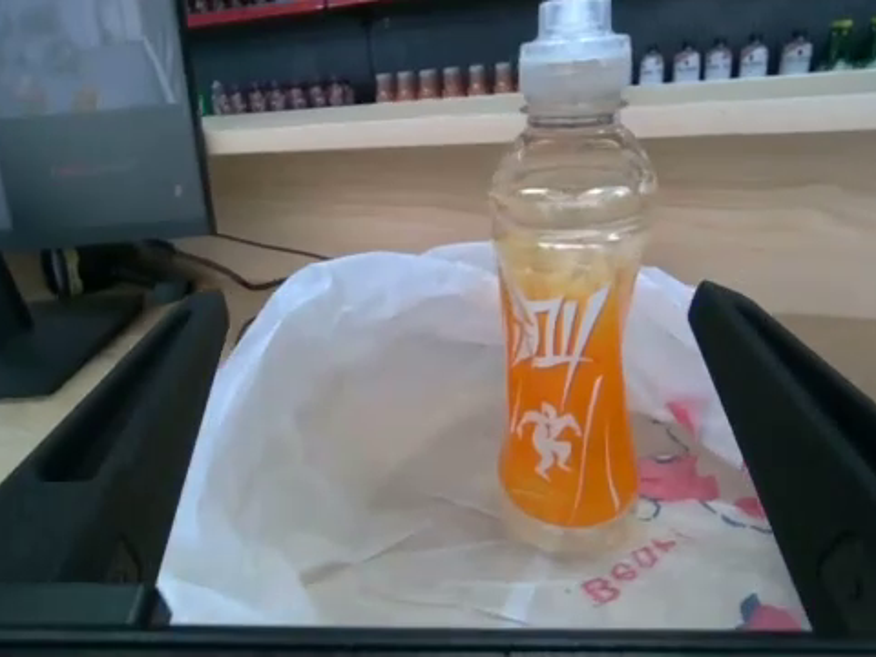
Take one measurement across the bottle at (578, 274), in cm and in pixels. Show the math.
True size ≈ 5.1 cm
Edge pixels: (499, 274), (636, 274)
Apparent size = 636 - 499 = 137 px
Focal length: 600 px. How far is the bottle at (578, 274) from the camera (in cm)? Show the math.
Distance from the camera = focal length · true size / apparent size = 600 · 5.1 / 137 = 22.3 cm
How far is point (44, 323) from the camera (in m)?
0.57
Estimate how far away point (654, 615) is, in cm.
25.1
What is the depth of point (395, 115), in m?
0.45
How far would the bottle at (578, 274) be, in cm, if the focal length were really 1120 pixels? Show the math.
Distance from the camera = focal length · true size / apparent size = 1120 · 5.1 / 137 = 41.7 cm
